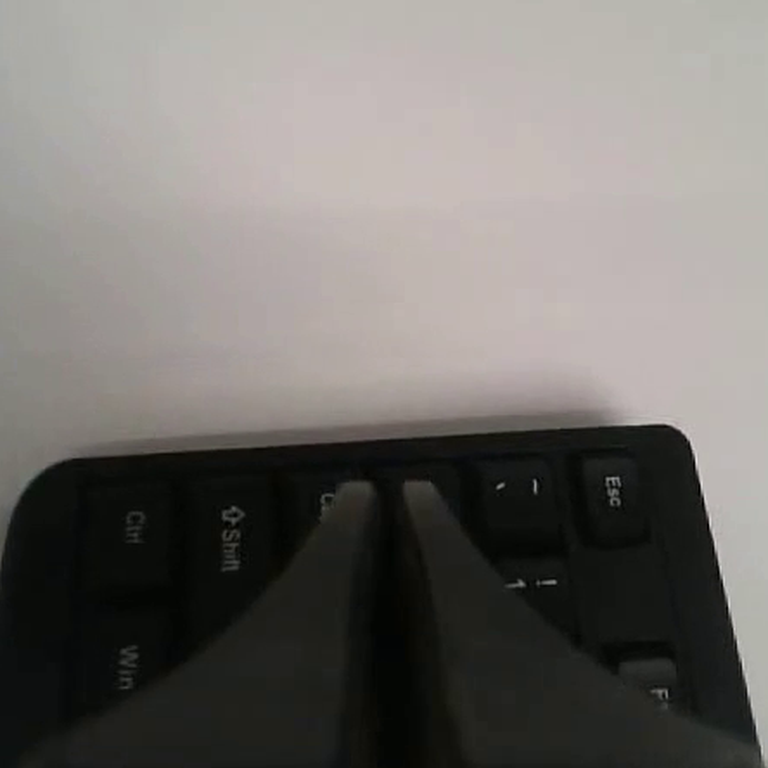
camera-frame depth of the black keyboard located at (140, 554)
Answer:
From the lens, the black keyboard located at (140, 554) is about 0.162 meters away.
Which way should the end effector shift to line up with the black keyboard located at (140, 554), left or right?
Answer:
To grasp the black keyboard located at (140, 554), the jaws have to slide left.
